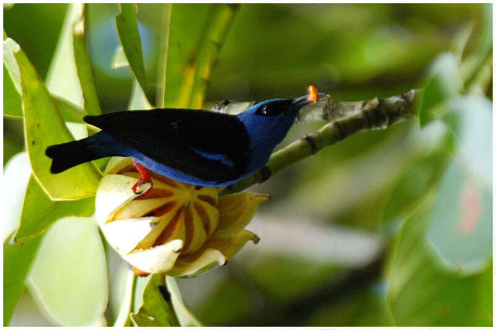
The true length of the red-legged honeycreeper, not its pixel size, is 11.8 cm.
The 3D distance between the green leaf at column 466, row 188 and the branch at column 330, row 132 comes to 7.1 cm.
